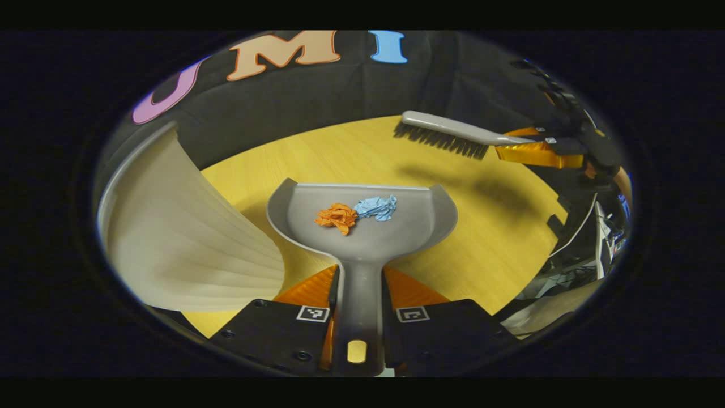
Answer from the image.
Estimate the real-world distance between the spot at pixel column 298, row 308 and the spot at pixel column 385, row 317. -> Estimated: 4.4 centimeters.
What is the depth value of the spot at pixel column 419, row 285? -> About 10.4 centimeters.
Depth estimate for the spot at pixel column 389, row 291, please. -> 9.9 centimeters from the camera.
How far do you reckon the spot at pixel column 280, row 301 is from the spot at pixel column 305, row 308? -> Somewhere around 2.2 centimeters.
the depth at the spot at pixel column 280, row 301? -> Around 8.2 centimeters.
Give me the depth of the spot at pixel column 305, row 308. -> Estimated at 7.2 centimeters.
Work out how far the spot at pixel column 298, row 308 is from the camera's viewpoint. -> About 7.2 centimeters.
